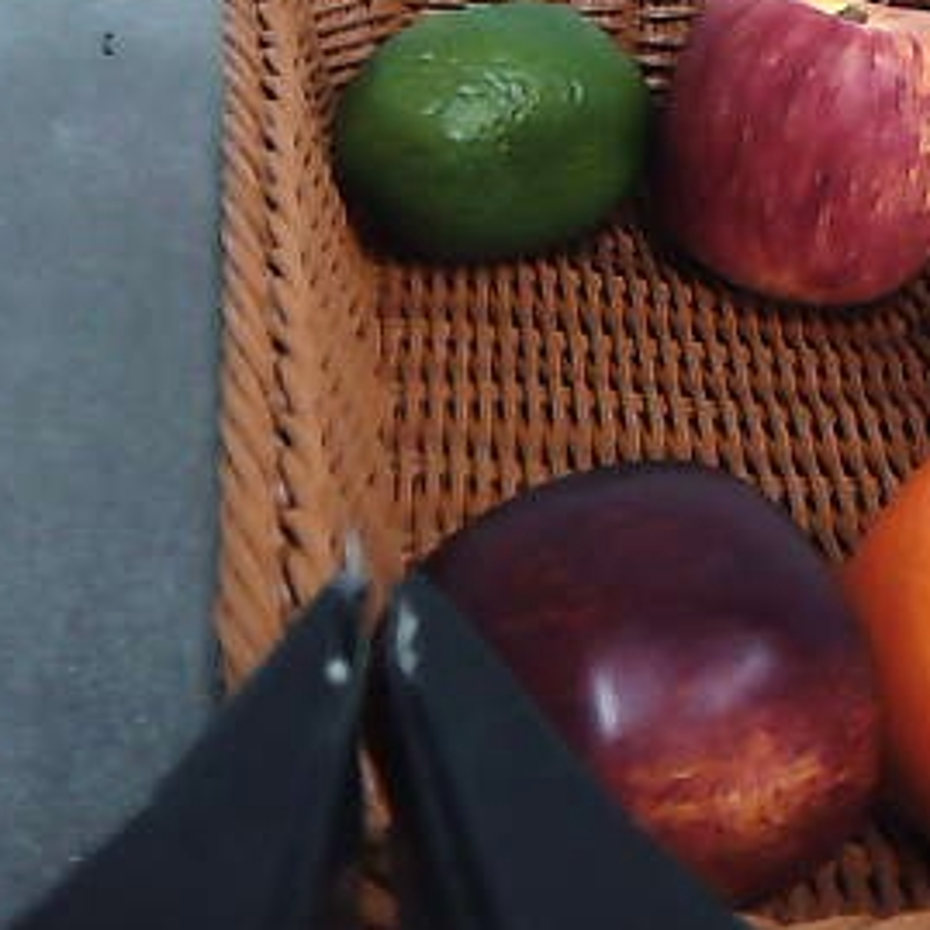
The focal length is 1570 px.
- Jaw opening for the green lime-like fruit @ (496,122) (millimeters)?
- Maybe 72 mm.
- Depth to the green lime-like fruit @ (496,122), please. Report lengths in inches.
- Close to 13.2 in.
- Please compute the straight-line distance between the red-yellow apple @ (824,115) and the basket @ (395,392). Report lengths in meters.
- ~0.108 m
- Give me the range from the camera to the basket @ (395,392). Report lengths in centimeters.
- That's 32.3 cm.
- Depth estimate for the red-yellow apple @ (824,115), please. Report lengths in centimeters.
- I'd say 33.2 cm.
